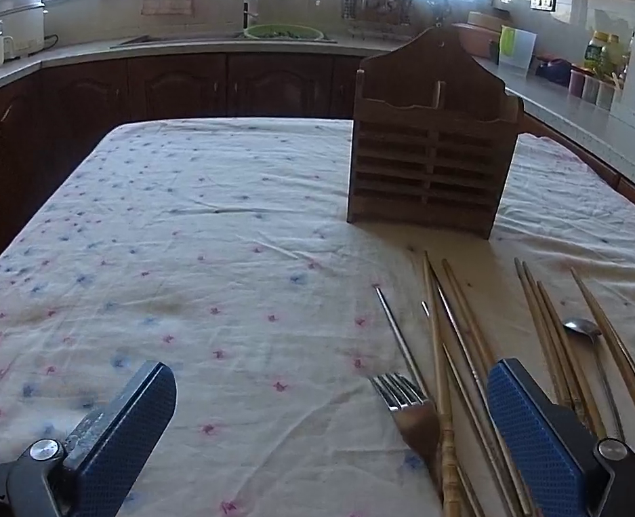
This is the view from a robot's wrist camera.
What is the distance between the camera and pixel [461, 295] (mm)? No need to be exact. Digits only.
304

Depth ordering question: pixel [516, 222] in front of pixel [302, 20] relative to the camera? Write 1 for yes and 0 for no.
1

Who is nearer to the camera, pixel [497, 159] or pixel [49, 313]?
pixel [49, 313]

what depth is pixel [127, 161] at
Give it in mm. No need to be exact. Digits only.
484

